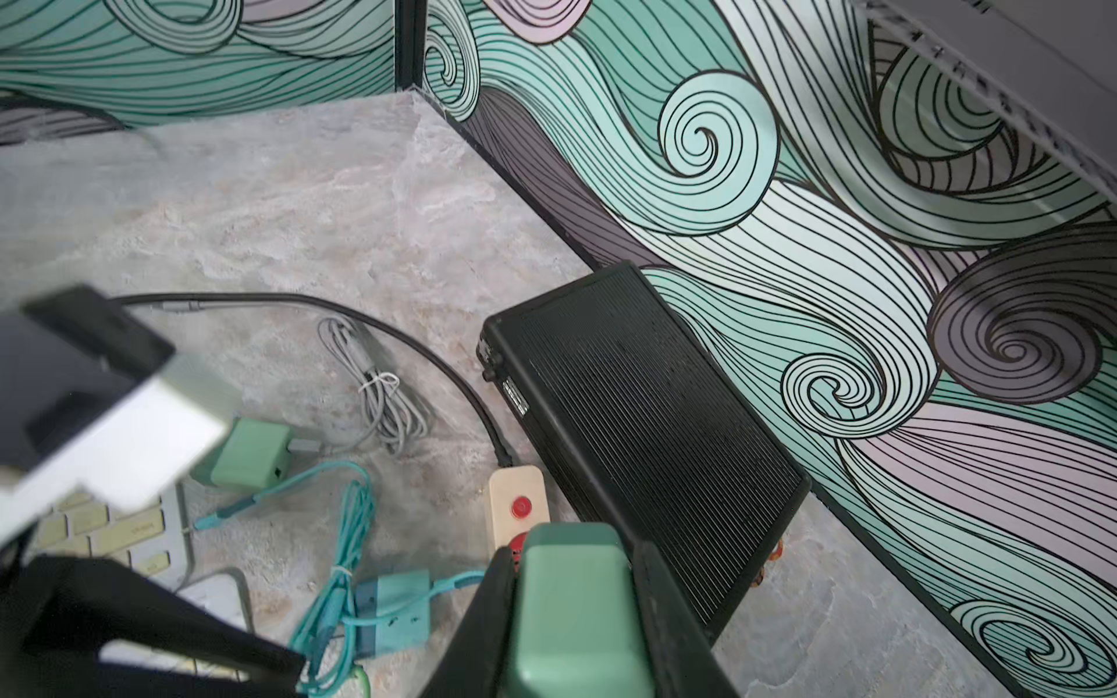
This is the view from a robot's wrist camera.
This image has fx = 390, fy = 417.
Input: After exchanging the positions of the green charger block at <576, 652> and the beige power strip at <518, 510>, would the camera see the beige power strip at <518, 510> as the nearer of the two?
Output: yes
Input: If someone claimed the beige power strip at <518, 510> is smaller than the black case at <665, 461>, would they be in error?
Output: no
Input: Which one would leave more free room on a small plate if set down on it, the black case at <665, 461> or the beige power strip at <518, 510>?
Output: the beige power strip
